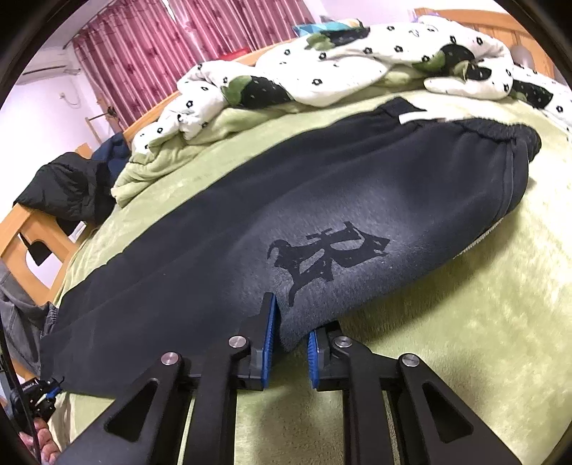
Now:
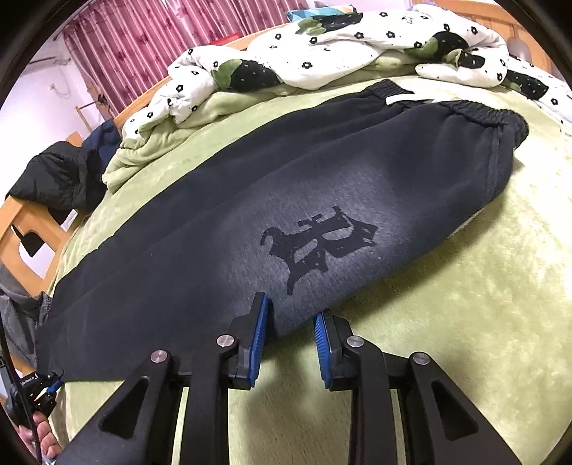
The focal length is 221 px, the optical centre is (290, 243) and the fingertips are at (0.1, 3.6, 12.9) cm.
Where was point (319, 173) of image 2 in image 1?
[330, 192]
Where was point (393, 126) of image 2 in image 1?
[407, 145]
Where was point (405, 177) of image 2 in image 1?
[419, 193]
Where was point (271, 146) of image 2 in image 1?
[283, 166]
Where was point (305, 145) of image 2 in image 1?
[317, 164]
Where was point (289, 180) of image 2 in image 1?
[300, 199]
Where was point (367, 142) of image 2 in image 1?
[380, 160]
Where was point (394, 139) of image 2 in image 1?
[408, 157]
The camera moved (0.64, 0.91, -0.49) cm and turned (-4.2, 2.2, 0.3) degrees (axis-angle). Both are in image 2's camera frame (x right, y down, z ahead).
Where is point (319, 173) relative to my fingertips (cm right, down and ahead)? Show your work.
Same point in image 1: (330, 192)
Lens distortion: small
With the camera's turn undone = (330, 192) rotated by (4.2, -2.2, -0.3) degrees = (322, 175)
Disparity in x = 322 - 319 = 3 px, too small to triangulate
Depth: about 17.2 cm
Right of the camera: about 2.3 cm
Down from the camera: about -5.7 cm
Offset = (right, down, depth) - fingertips = (2.3, -5.7, 17.2) - (0.1, 3.6, 12.9) = (2.2, -9.3, 4.3) cm
Would closing now pinch that exact spot? no
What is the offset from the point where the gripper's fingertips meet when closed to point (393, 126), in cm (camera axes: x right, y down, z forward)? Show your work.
Same point in image 1: (407, 145)
Lens distortion: too large to triangulate
Depth: about 16.8 cm
Right of the camera: about 9.6 cm
Down from the camera: about -11.0 cm
Offset = (right, down, depth) - fingertips = (9.6, -11.0, 16.8) - (0.1, 3.6, 12.9) = (9.5, -14.6, 3.9) cm
Would closing now pinch that exact spot? no
